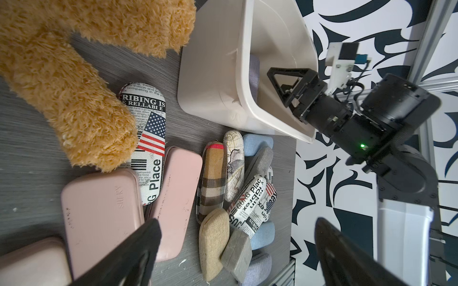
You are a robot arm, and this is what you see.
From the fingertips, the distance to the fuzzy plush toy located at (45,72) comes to 19 cm.
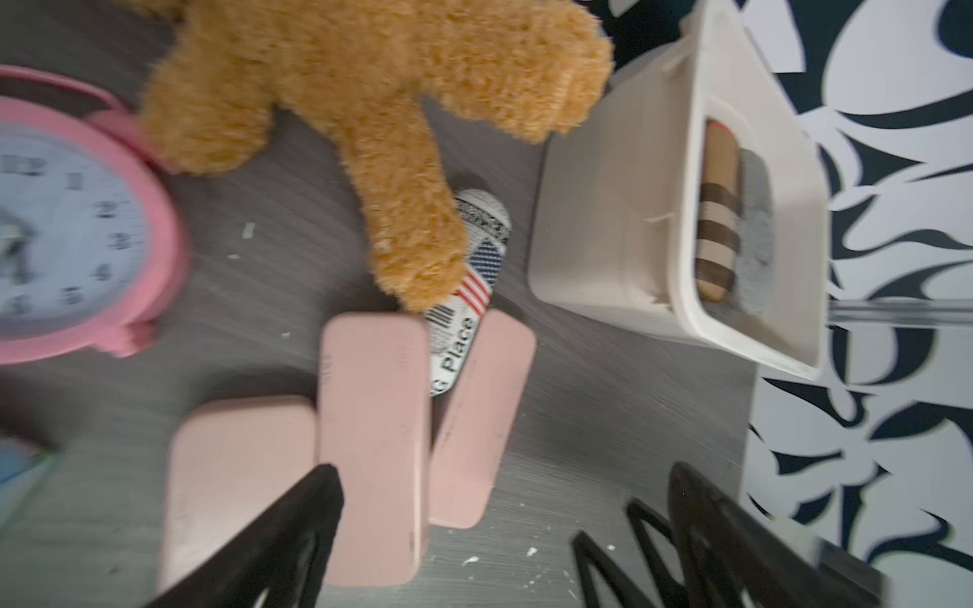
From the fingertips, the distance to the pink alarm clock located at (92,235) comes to 20 cm.
